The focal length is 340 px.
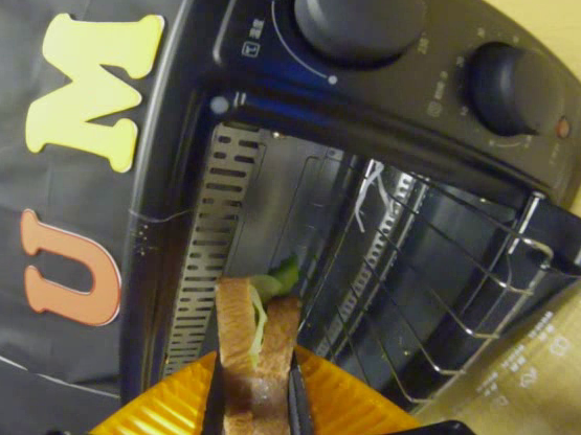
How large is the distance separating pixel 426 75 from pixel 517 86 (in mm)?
35

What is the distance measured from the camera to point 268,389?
0.115 meters

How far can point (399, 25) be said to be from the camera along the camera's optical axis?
7.6cm

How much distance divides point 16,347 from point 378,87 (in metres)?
1.080

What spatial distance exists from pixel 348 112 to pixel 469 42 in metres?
0.059

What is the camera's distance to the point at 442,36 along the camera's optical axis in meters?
0.089

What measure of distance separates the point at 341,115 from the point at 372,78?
0.017 m

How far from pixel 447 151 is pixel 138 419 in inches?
5.74

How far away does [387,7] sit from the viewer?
7.3 centimetres

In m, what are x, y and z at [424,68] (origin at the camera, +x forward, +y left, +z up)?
(0.093, -0.045, 0.055)

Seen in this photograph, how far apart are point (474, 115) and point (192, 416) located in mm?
150

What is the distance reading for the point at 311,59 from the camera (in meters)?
0.087

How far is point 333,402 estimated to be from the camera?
9.6 cm

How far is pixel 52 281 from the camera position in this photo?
0.600m

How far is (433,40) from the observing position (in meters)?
0.089

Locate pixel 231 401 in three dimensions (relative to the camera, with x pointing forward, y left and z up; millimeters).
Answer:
(111, 21, -82)

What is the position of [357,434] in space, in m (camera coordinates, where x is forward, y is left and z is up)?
(0.076, -0.021, -0.071)

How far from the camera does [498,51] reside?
0.284 ft
